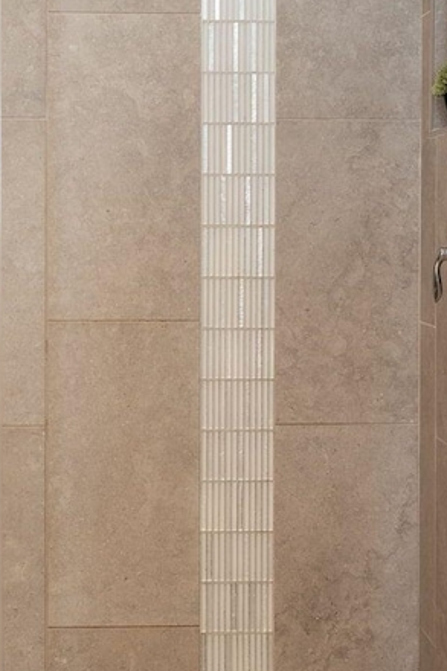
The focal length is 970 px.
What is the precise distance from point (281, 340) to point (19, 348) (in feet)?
1.51

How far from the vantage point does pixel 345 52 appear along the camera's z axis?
1675mm

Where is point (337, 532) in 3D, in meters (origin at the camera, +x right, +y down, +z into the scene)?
(0.20, 0.34, 1.78)

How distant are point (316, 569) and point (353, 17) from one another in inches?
38.3

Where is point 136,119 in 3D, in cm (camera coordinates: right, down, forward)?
(-15, -38, 165)

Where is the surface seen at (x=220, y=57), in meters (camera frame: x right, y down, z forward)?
(0.00, -0.48, 1.65)

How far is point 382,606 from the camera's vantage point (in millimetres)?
1806

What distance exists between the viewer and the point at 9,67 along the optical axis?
62.8 inches

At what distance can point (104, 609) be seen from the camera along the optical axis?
1.74 metres

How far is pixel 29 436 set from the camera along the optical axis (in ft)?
5.55

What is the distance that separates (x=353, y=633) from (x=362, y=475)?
28 centimetres

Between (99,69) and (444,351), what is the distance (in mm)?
746

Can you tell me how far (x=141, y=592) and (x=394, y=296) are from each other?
0.68 meters

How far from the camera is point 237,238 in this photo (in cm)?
169

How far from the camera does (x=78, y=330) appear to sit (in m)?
1.68

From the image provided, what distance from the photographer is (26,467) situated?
66.8 inches

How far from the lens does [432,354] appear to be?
5.57 ft

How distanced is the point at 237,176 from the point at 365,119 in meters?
0.25
